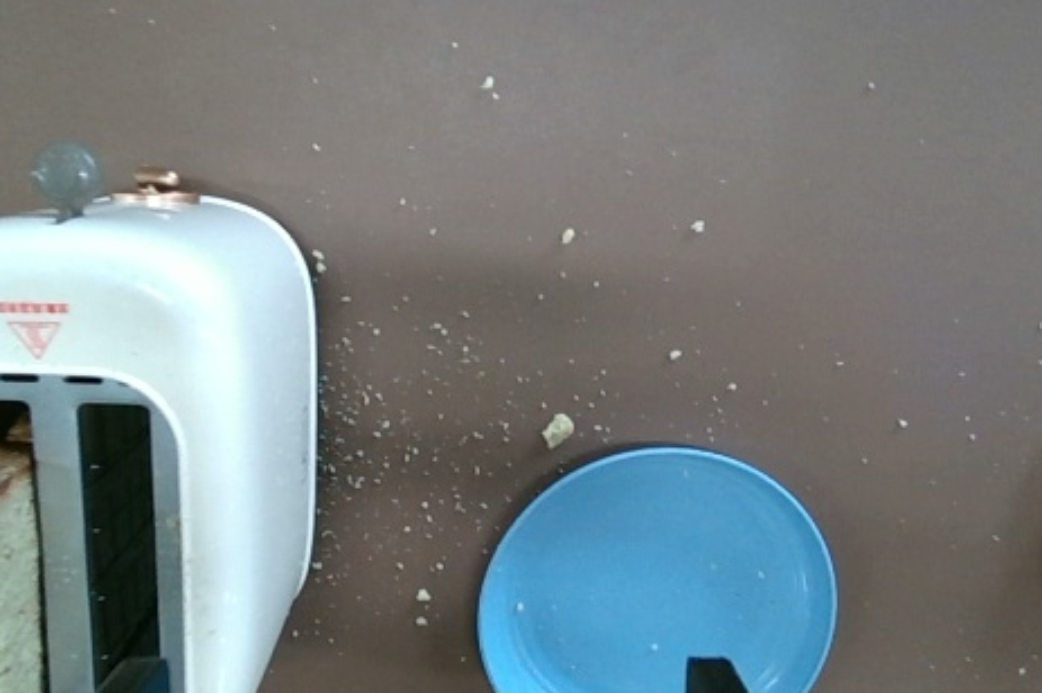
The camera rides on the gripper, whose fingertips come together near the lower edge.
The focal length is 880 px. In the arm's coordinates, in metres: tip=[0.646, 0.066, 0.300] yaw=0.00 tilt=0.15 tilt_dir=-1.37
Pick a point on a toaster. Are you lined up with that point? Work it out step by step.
Toaster: pixel (136, 325)
Where the gripper would land: (449, 330)
Error right in the picture ≈ -0.103 m
Error up in the picture ≈ 0.040 m
Picture right, in the arm's axes = (cos(yaw), sin(yaw)) = (cos(0.00), sin(0.00)) = (1.000, 0.000)
Picture up, in the arm's axes = (-sin(yaw), cos(yaw)) = (0.000, 1.000)
Move = error right * picture right + error up * picture up = -0.103 * (1.000, 0.000) + 0.040 * (0.000, 1.000) = (-0.103, 0.040) m
New position = tip + move = (0.646, 0.066) + (-0.103, 0.040) = (0.543, 0.106) m
Length of the move = sqrt((-0.103)^2 + 0.040^2) = 0.110 m
Lined up (within 0.02 m)? 0.110 >= 0.02, so no
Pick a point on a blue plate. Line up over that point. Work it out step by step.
Blue plate: pixel (656, 556)
Where the gripper would land: (449, 330)
Error right in the picture ≈ 0.112 m
Error up in the picture ≈ -0.131 m
Picture right, in the arm's axes = (cos(yaw), sin(yaw)) = (cos(0.00), sin(0.00)) = (1.000, 0.000)
Picture up, in the arm's axes = (-sin(yaw), cos(yaw)) = (0.000, 1.000)
Move = error right * picture right + error up * picture up = 0.112 * (1.000, 0.000) + (-0.131) * (0.000, 1.000) = (0.112, -0.131) m
New position = tip + move = (0.646, 0.066) + (0.112, -0.131) = (0.758, -0.065) m
Length of the move = sqrt(0.112^2 + (-0.131)^2) = 0.172 m
Already lined up (within 0.02 m)? 0.172 >= 0.02, so no
